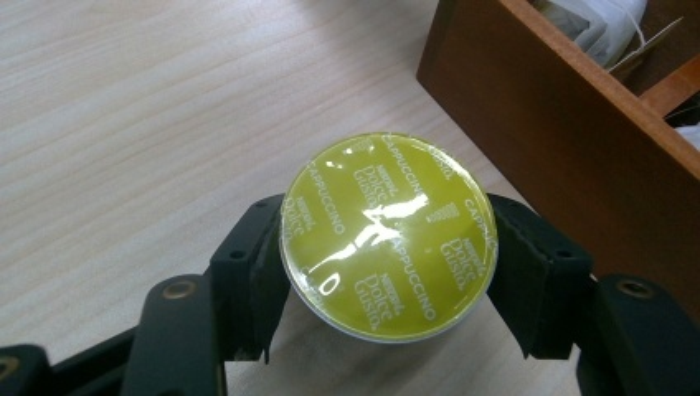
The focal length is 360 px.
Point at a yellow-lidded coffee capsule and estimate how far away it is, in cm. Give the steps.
Location: (390, 241)
Endpoints: (314, 311), (460, 165)
Span in the image = √((460 - 314)² + (311 - 165)²) = 206 px
Real span ≈ 4.7 cm
Depth = focal length × real span / span in the image = 360 × 4.7 / 206 = 8.2 cm
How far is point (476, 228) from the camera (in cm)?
8.0
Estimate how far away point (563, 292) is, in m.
0.068
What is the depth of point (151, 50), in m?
0.146
